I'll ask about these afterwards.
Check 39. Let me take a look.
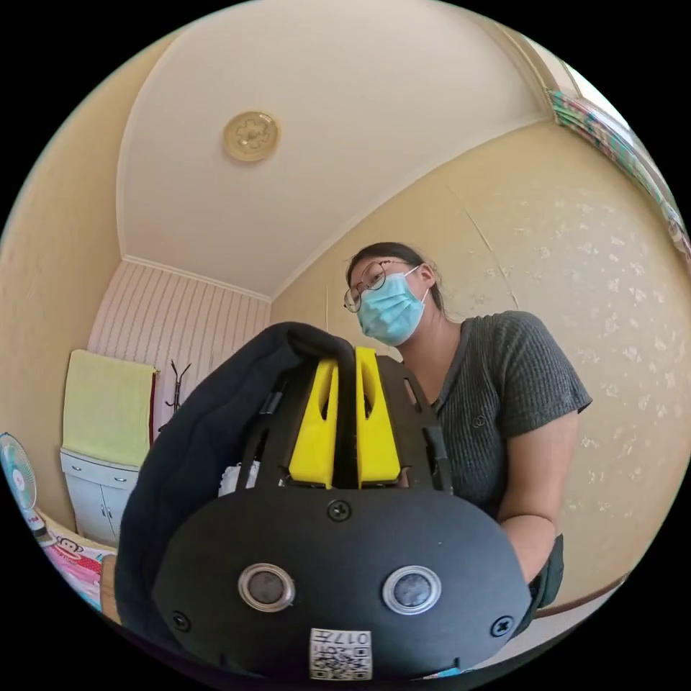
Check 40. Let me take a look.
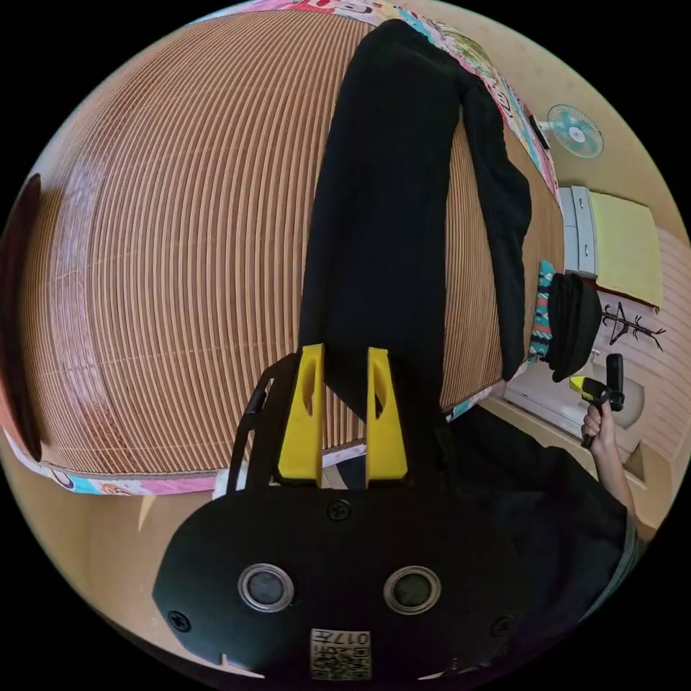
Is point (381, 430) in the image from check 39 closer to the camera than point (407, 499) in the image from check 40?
no
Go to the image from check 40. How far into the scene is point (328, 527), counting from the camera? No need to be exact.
4 cm
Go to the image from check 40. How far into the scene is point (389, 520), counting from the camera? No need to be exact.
4 cm
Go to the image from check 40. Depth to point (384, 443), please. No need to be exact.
7 cm
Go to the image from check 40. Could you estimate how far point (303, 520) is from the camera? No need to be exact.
4 cm
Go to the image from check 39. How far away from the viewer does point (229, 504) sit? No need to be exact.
4 cm
